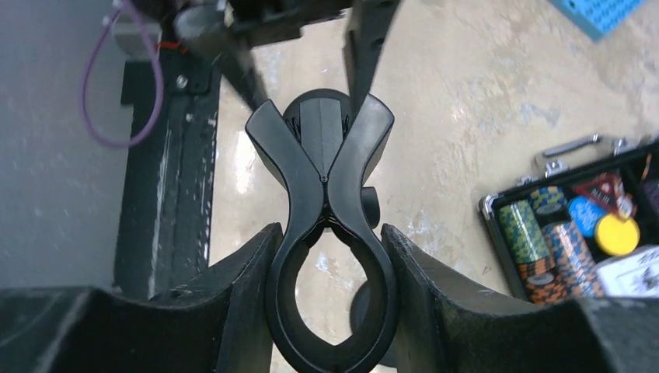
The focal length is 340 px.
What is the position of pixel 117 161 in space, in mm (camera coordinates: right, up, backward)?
(-280, 38, -430)

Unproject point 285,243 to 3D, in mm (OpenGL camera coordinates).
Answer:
(-17, -18, -113)

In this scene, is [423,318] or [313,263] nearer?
[423,318]

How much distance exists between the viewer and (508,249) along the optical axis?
1.306 ft

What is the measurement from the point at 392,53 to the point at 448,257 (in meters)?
0.288

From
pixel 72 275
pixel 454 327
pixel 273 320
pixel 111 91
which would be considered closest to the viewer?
pixel 454 327

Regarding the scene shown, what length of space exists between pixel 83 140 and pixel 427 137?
17.72 inches

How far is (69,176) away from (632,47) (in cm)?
79.0

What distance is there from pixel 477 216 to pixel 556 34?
296mm

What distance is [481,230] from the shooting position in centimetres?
42.9

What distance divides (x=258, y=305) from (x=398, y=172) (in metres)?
0.365

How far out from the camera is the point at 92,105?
443mm

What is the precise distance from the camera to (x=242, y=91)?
0.701 ft

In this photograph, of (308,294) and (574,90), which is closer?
(308,294)

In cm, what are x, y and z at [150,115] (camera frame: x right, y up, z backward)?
(-24.5, 10.0, -44.2)

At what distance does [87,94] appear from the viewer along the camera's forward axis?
17.55 inches

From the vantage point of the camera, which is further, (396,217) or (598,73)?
(598,73)

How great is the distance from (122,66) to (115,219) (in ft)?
0.685

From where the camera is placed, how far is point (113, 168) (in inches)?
16.87

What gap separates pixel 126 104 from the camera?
1.457 ft

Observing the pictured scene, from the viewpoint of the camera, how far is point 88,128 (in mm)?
437

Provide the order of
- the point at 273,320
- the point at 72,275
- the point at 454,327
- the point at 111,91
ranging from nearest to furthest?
the point at 454,327
the point at 273,320
the point at 72,275
the point at 111,91

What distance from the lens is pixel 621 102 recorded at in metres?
0.464
